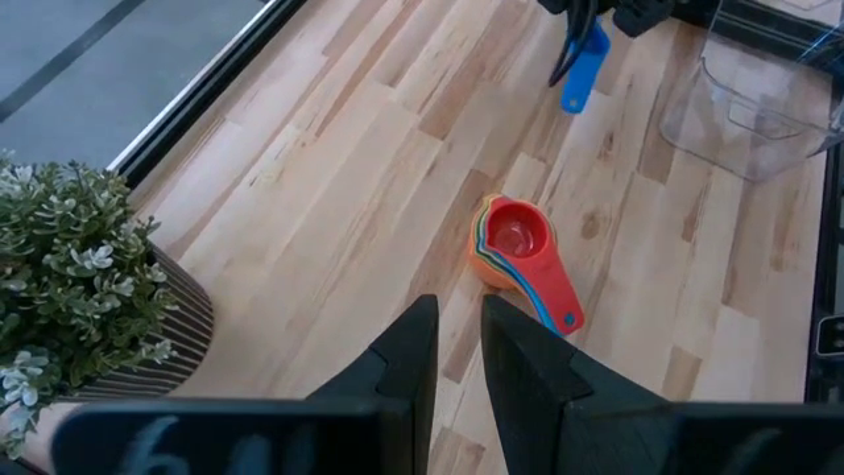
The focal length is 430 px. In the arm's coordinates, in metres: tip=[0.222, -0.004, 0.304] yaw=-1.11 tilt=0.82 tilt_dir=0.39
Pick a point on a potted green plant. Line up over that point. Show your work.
Potted green plant: pixel (107, 323)
Spot straight below the gripper: (413, 416)
Gap right in the picture ≈ -0.193 m
Gap up in the picture ≈ 0.038 m
Picture right, in the arm's axes = (cos(yaw), sin(yaw)) = (cos(-1.11), sin(-1.11)) = (0.445, -0.896)
Picture up, in the arm's axes = (-sin(yaw), cos(yaw)) = (0.896, 0.445)
Move = gap right · picture right + gap up · picture up = -0.193 · (0.445, -0.896) + 0.038 · (0.896, 0.445) = (-0.052, 0.190) m
Goal = tip + move = (0.222, -0.004) + (-0.052, 0.190) = (0.170, 0.186) m
Length of the move = √((-0.052)² + 0.190²) = 0.197 m
Lined up before moving (within 0.02 m)? 0.197 ≥ 0.02, so no
